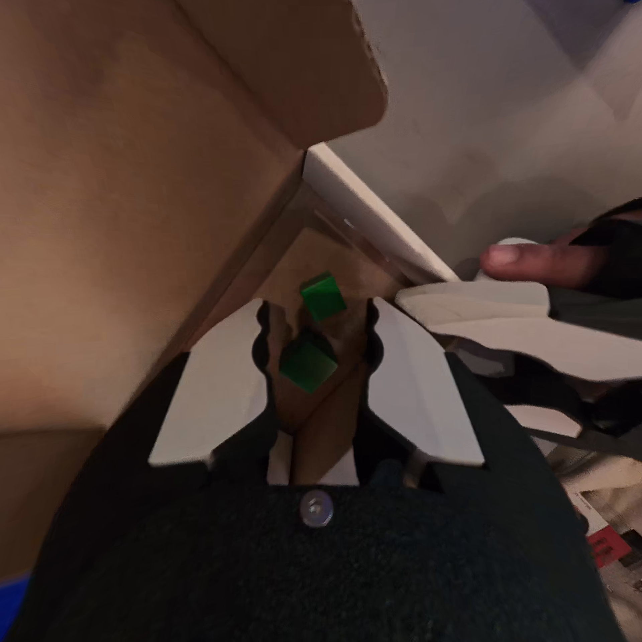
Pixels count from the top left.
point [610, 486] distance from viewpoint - 271 mm
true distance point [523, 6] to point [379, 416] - 206 mm
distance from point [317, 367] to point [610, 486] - 345 mm
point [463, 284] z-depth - 110 mm
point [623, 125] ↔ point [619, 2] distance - 56 mm
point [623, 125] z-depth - 154 mm
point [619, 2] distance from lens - 134 mm
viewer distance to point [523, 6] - 131 mm
